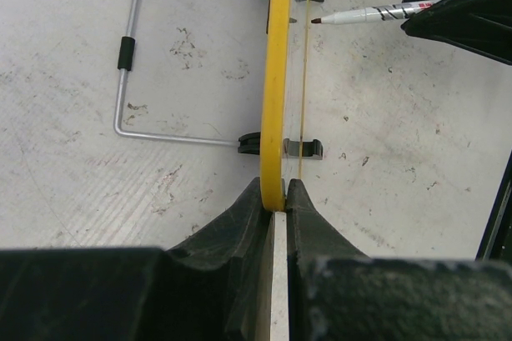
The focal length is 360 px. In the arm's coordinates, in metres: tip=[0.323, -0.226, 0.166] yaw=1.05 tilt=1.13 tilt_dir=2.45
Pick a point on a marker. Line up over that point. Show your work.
Marker: pixel (393, 12)
Going straight down, the gripper lands at: (222, 204)
Error right in the image ~ 0.084 m
Error up in the image ~ 0.117 m
Image right, in the arm's axes = (cos(yaw), sin(yaw)) = (cos(1.05), sin(1.05)) = (0.498, 0.867)
Image up, in the arm's axes = (-sin(yaw), cos(yaw)) = (-0.867, 0.498)
Move = error right * image right + error up * image up = 0.084 * (0.498, 0.867) + 0.117 * (-0.867, 0.498) = (-0.060, 0.131) m
Target = tip + move = (0.323, -0.226) + (-0.060, 0.131) = (0.263, -0.095) m
Length of the move = sqrt((-0.060)**2 + 0.131**2) = 0.144 m
Already lined up (within 0.02 m)? 0.144 >= 0.02, so no
